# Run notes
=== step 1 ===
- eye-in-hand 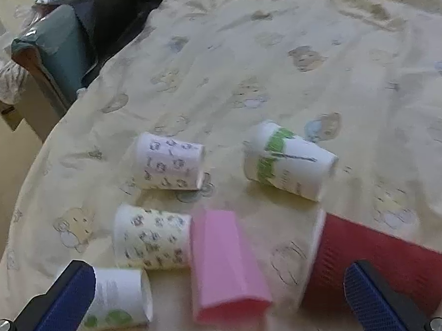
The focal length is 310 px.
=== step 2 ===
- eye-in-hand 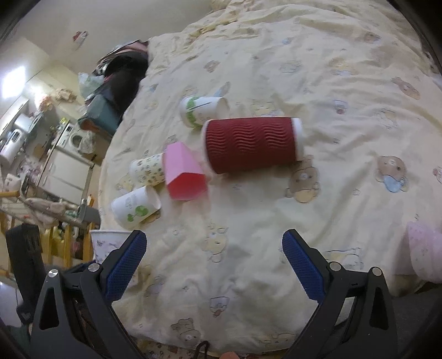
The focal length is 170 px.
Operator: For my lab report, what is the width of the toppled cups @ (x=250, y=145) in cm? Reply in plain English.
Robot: Somewhere near 7.1 cm.
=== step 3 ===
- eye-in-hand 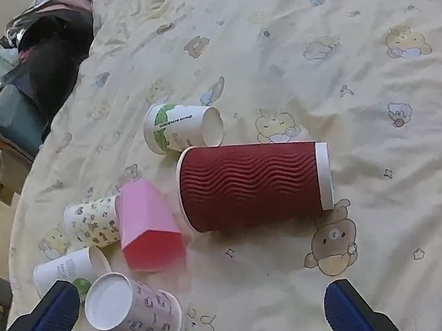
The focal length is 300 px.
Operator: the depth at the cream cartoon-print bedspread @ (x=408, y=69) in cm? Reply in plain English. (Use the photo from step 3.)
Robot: It's 25.0 cm away.
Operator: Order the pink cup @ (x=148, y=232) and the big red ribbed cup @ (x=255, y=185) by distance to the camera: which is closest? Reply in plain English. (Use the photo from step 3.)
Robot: That would be the big red ribbed cup.
